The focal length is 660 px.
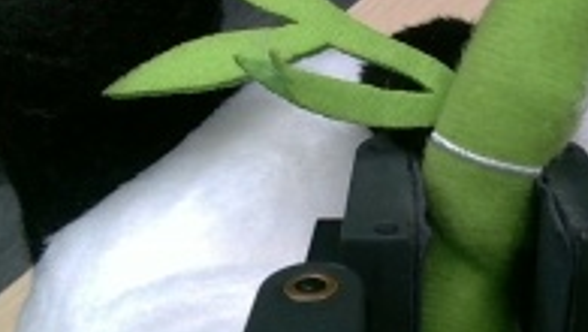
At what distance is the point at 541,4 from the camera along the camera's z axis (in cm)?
7.7

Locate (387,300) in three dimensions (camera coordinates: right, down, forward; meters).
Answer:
(0.011, 0.016, 0.076)

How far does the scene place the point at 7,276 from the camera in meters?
1.368

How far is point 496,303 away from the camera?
9.0 cm

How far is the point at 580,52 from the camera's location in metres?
0.077

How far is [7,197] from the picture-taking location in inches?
59.37

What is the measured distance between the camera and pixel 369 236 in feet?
0.246

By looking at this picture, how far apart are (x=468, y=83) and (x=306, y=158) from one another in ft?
0.118

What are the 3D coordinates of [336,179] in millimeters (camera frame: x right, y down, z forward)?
(8, 2, 110)

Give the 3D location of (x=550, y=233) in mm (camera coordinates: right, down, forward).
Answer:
(32, 9, 78)

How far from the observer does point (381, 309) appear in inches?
2.99

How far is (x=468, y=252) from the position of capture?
0.089 m

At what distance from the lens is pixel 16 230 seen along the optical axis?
1439 mm
